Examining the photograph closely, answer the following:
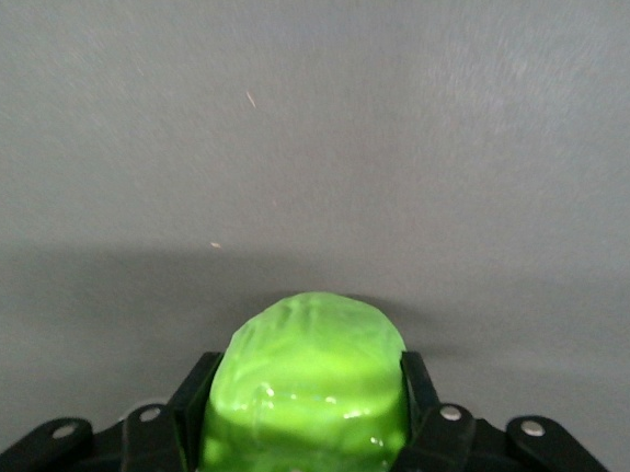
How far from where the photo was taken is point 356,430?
12.0 cm

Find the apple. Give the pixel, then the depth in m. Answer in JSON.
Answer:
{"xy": [306, 378], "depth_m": 0.125}

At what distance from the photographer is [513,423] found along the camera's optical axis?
105 millimetres

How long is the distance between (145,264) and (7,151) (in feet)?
0.249

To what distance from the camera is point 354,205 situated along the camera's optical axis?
180mm

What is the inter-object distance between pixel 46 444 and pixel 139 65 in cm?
14.2

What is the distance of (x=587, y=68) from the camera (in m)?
0.168

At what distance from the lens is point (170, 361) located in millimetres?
193

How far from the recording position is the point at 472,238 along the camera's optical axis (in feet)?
0.589

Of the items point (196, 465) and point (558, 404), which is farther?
point (558, 404)

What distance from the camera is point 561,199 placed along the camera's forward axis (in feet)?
0.576

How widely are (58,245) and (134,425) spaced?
0.110 meters

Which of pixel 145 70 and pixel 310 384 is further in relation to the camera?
pixel 145 70

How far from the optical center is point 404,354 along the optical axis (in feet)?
0.489

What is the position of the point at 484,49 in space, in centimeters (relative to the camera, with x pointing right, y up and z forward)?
(7.0, 7.7, 17.0)

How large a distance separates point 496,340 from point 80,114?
20.4cm

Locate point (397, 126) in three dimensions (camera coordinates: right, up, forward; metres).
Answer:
(0.034, 0.046, 0.175)
